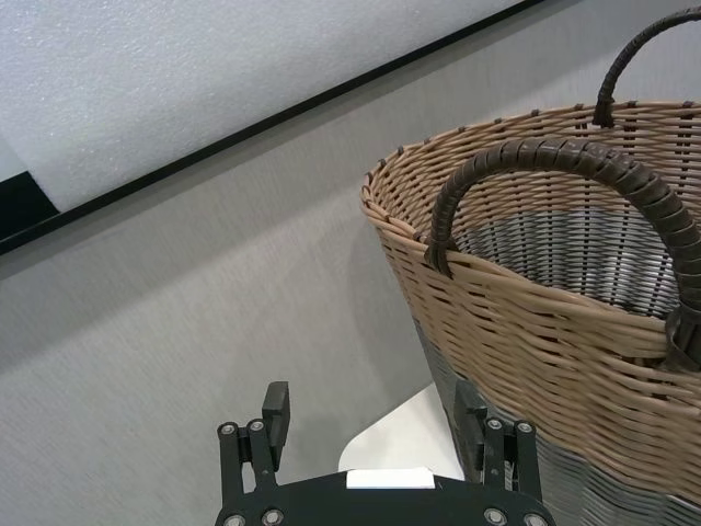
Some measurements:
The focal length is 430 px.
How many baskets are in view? There is one basket.
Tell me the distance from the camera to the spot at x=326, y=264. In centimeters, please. 60.4 cm or so.
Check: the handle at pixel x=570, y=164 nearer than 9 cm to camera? No.
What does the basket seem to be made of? Woven wicker
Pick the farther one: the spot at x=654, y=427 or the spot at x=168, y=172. The spot at x=168, y=172 is farther.
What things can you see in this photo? There is a basket, a black gripper, a pale grey surface, a white object and a dark-edged panel.
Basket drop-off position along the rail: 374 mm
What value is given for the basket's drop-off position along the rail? 374 mm
